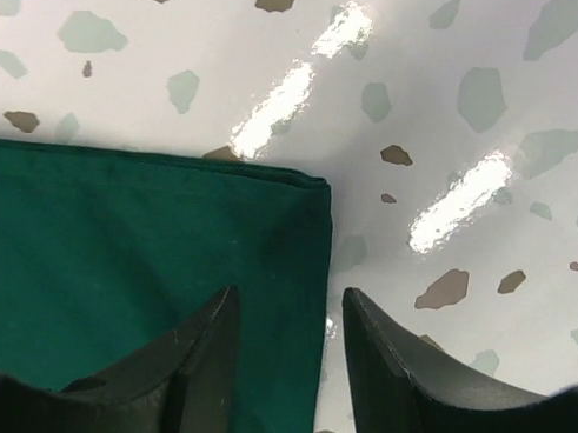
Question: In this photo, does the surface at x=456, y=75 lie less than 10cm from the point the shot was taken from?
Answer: No

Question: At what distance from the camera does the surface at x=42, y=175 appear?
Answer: 16.4cm

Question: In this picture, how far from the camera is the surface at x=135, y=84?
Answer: 15.5cm

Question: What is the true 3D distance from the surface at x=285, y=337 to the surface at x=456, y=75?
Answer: 10.5cm

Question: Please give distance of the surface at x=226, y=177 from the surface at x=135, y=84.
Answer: 4.2cm

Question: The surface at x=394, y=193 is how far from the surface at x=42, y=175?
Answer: 12.2cm

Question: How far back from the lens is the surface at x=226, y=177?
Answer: 15.6cm

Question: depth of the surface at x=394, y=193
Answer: 15.3cm

